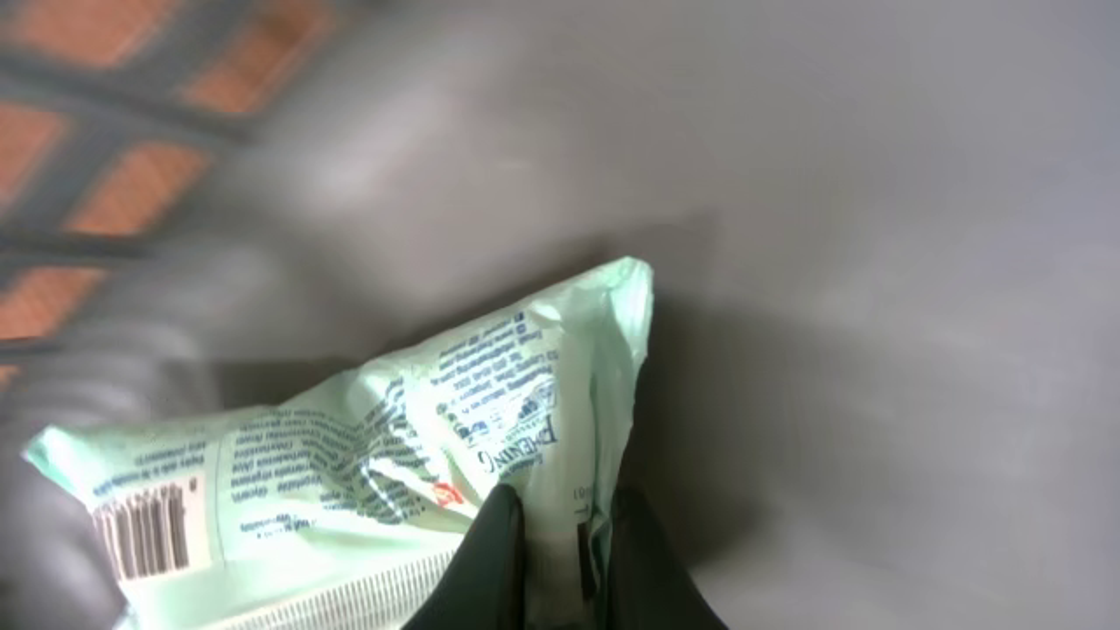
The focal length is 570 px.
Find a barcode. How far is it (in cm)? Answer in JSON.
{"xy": [146, 522], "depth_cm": 10.9}
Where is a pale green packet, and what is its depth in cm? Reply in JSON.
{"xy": [286, 513], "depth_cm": 10.5}
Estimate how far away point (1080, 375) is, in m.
0.090
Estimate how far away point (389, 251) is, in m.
0.120
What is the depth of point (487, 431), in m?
0.099
